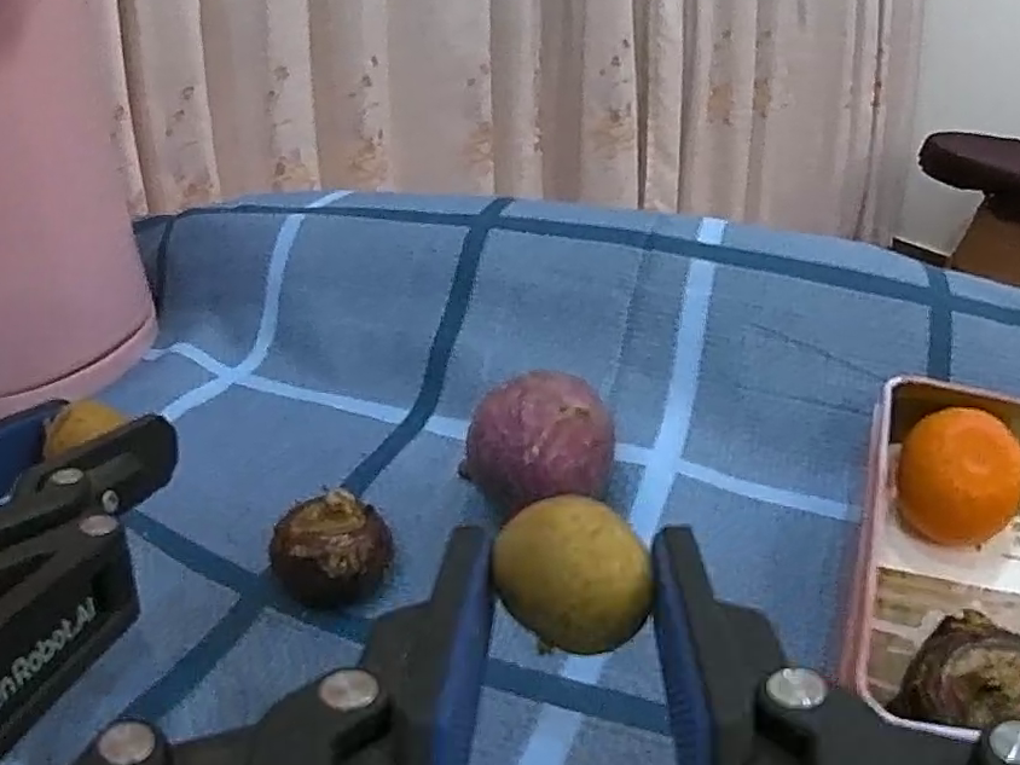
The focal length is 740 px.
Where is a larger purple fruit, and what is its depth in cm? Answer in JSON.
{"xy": [539, 440], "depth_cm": 22.5}
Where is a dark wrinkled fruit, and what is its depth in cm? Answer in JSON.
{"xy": [332, 546], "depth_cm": 20.8}
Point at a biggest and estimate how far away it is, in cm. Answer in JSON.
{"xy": [962, 476], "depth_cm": 21.2}
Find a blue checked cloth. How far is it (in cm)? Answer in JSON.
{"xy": [708, 335], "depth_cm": 30.1}
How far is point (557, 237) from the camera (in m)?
0.334
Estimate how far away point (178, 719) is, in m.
0.168
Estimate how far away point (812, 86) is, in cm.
186.9
